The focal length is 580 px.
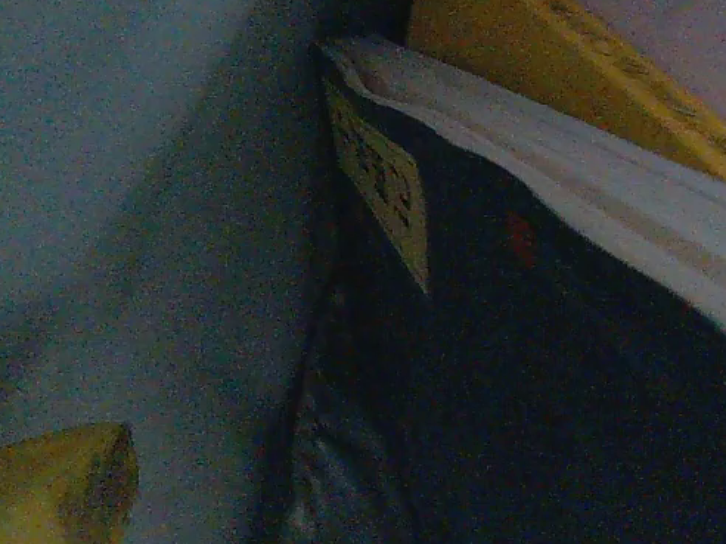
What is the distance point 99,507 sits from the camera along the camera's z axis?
8.6 cm

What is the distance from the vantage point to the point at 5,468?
0.249 ft

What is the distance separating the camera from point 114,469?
9.0 cm

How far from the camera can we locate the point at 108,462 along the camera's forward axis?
87 mm

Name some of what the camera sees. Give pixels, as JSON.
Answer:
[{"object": "student bag", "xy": [549, 409]}]
